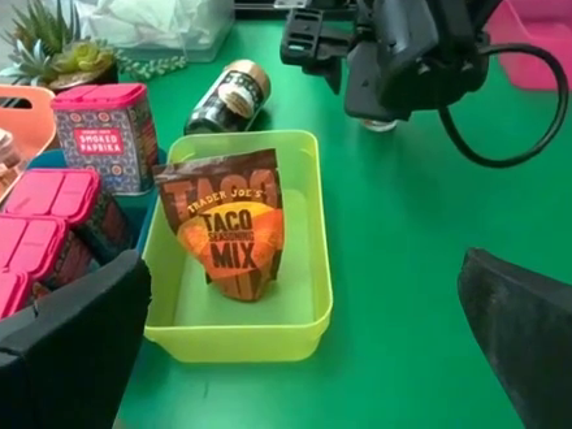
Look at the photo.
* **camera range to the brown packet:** 11 inches
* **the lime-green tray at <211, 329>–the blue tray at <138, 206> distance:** 6 inches
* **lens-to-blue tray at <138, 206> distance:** 14 inches
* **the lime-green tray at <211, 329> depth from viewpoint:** 10 inches
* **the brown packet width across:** 3 inches
